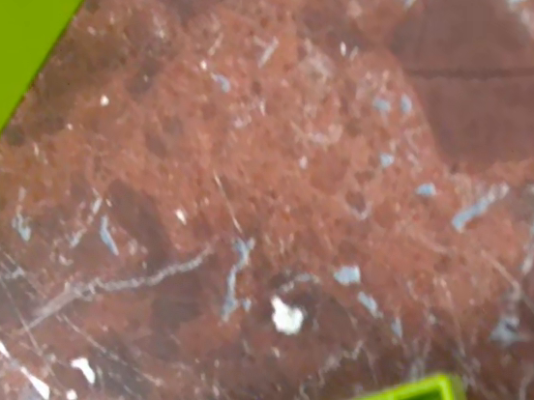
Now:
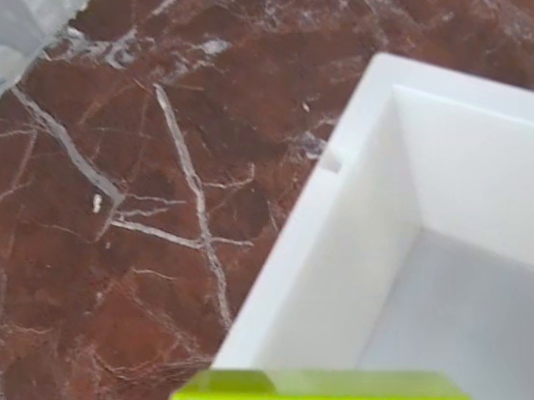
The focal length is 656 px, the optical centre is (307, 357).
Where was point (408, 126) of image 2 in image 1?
out of view
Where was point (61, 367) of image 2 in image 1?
out of view
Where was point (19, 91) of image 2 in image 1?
out of view
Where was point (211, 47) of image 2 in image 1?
out of view
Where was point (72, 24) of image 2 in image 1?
out of view
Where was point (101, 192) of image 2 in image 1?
out of view
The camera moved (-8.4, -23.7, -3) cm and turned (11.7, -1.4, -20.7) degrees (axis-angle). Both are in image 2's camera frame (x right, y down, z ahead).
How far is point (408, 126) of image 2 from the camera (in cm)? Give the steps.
Same point in image 1: out of view, so can't triangulate
Estimated depth ≈ 19.6 cm
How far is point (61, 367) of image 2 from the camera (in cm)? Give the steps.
Same point in image 1: out of view, so can't triangulate
Estimated depth ≈ 28.6 cm
